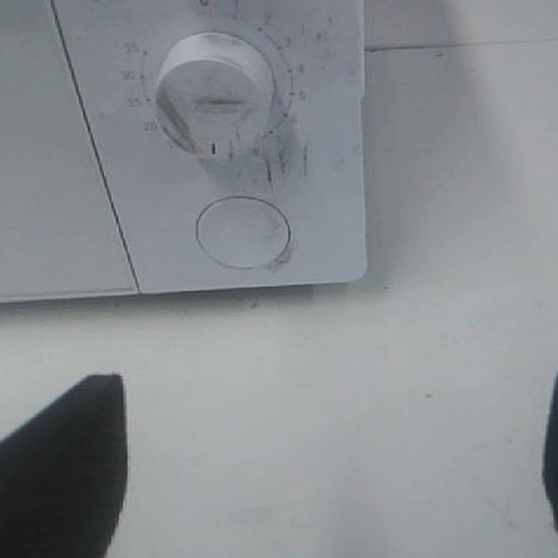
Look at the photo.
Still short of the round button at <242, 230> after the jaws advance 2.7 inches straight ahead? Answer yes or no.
Yes.

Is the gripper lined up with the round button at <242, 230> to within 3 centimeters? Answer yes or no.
No.

